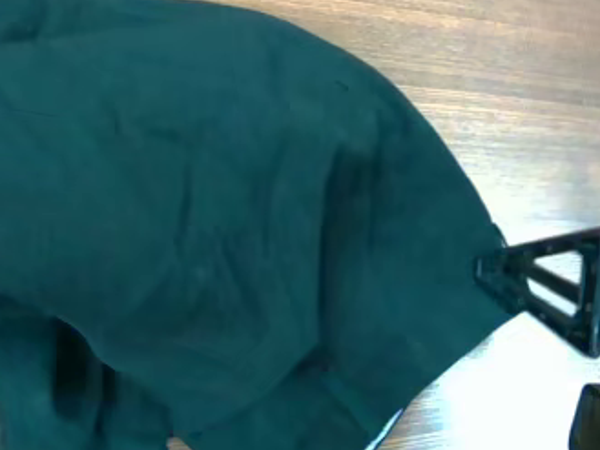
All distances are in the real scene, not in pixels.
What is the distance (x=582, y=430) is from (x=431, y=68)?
377mm

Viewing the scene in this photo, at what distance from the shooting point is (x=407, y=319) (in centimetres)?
34.4

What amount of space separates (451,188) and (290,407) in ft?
0.53

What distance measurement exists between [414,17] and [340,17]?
0.07m

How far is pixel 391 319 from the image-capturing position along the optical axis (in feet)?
1.12

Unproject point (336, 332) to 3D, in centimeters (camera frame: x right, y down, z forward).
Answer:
(2.0, 6.0, 33.4)

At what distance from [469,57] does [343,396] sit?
0.28 m

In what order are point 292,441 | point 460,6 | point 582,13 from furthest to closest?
point 582,13 → point 460,6 → point 292,441

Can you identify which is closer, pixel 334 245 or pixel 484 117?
pixel 334 245

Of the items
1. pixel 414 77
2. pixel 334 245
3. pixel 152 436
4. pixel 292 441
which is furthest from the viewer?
pixel 414 77

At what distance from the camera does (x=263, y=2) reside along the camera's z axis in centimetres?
39.4

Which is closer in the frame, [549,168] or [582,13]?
[549,168]

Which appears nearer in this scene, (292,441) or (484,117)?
(292,441)

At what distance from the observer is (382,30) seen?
1.401ft

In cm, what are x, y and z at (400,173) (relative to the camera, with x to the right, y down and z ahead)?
(6.0, -3.1, 35.4)

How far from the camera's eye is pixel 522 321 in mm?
409

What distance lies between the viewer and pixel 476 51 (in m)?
0.46

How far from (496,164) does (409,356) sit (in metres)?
0.17

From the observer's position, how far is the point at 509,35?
18.75 inches

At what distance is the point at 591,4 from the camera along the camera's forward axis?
1.733ft

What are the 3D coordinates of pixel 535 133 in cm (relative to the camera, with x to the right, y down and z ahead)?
(18.3, -7.1, 46.0)

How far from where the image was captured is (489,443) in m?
0.38

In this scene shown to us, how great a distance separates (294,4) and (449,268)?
207 mm
